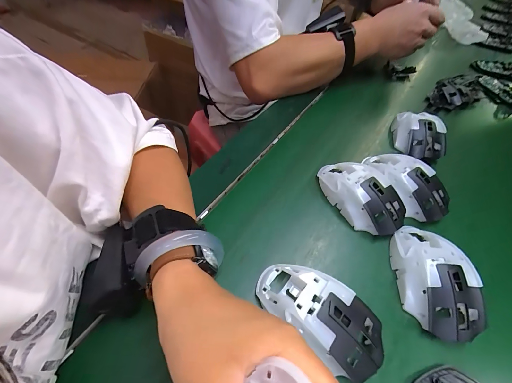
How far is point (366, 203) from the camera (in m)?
0.282
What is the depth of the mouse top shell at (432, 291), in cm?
24.5
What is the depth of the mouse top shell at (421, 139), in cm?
37.6
